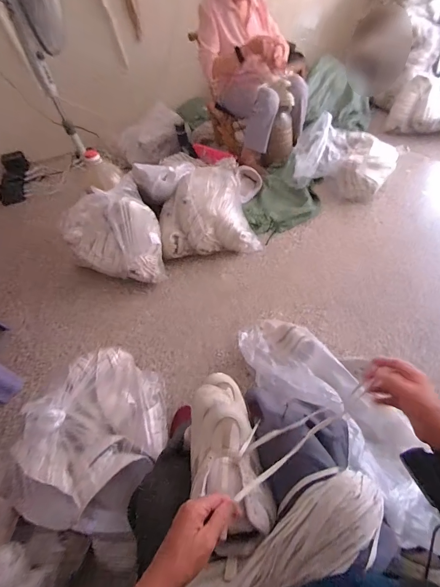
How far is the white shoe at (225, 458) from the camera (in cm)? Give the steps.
Opposite edges: (215, 373), (262, 534)
True span across the view ~ 29.9 cm
Apparent span = sqrt((262 - 215)**2 + (534 - 373)**2) = 168 px
Focal length ~ 310 px
Depth = focal length * true span / apparent span = 310 * 29.9 / 168 = 55.2 cm
